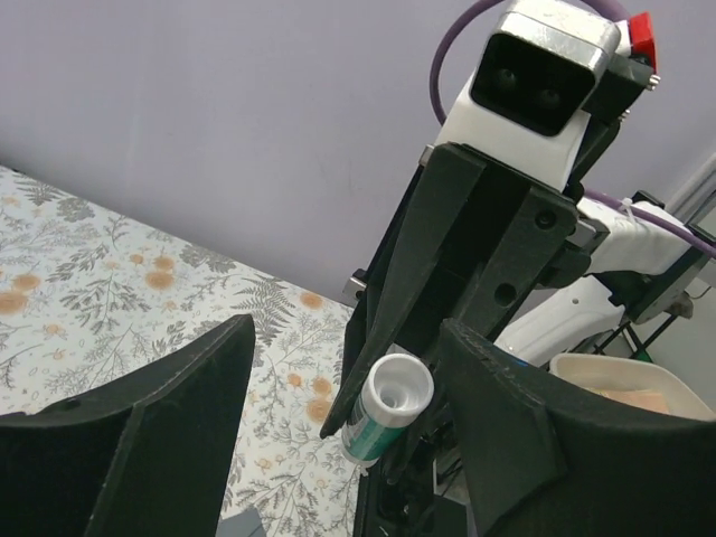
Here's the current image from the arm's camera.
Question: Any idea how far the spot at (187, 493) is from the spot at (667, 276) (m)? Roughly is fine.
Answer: 0.50 meters.

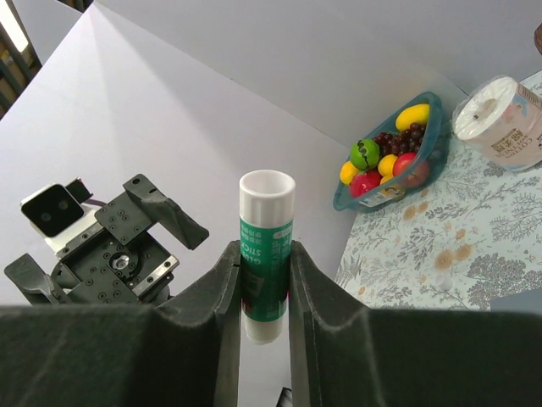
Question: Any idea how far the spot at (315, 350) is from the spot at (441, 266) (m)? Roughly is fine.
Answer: 0.60 meters.

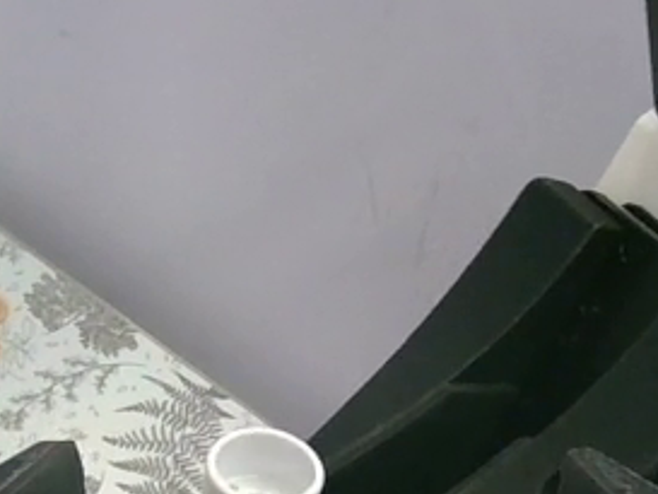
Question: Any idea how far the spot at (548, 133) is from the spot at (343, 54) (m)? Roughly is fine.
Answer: 0.14 meters.

